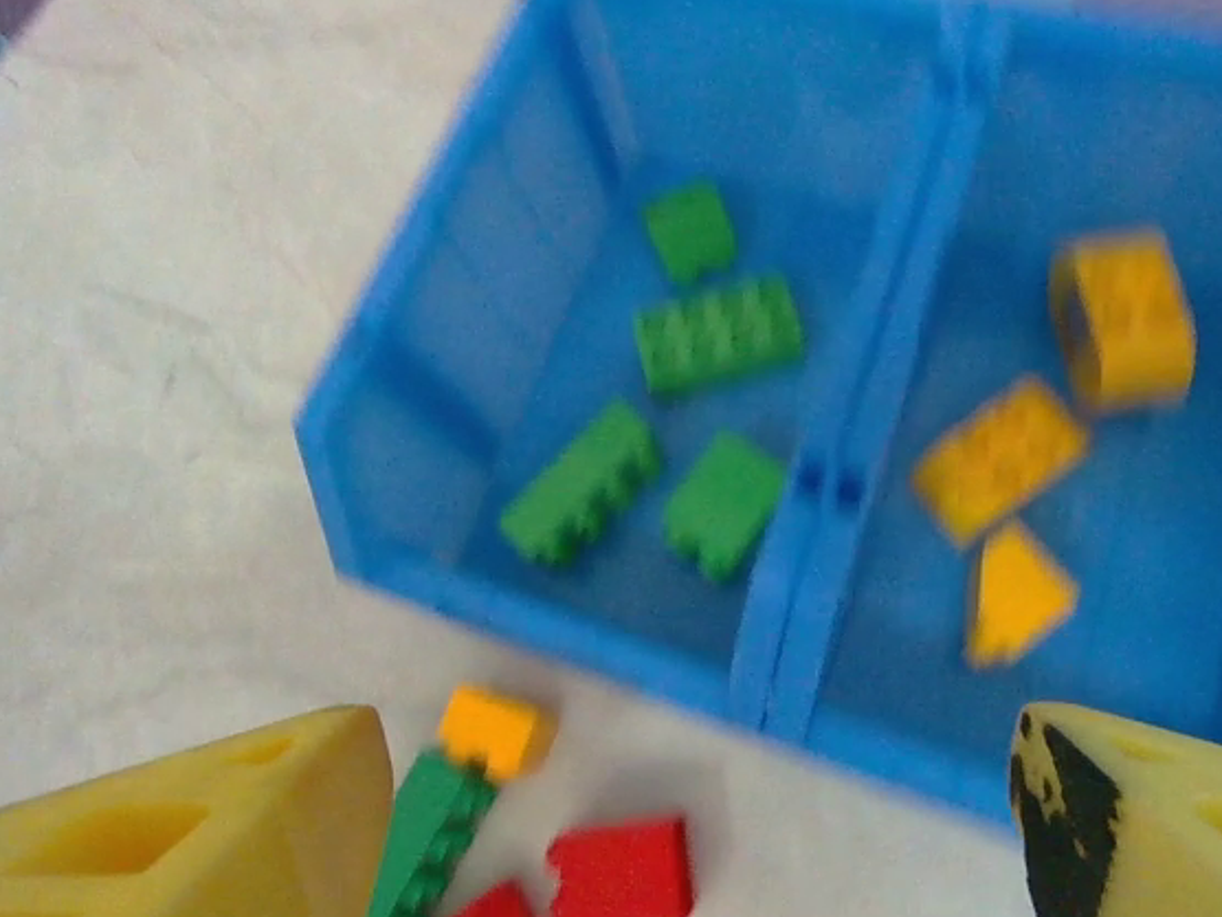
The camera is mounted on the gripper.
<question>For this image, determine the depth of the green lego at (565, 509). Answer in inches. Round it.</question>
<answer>Depth: 12 in.</answer>
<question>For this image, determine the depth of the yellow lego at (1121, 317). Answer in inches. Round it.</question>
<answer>Depth: 12 in.</answer>
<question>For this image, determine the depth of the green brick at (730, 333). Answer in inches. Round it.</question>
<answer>Depth: 13 in.</answer>
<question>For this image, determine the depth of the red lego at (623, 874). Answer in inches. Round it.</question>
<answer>Depth: 11 in.</answer>
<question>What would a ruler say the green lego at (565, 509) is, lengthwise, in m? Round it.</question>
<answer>Roughly 0.06 m.</answer>
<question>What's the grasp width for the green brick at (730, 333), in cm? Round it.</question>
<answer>About 4 cm across.</answer>
